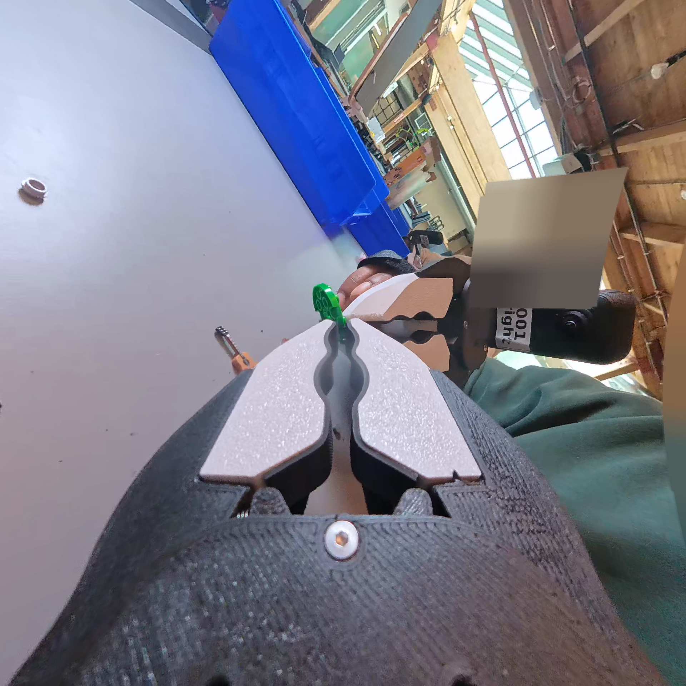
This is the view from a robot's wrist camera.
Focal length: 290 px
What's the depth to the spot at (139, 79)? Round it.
roughly 23 centimeters
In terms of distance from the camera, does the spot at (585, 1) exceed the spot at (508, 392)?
yep
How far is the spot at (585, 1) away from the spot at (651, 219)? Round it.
roughly 282 centimeters
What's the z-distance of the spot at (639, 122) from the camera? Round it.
roughly 351 centimeters
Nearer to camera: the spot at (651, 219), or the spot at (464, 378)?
the spot at (464, 378)
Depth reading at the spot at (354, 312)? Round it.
roughly 15 centimeters
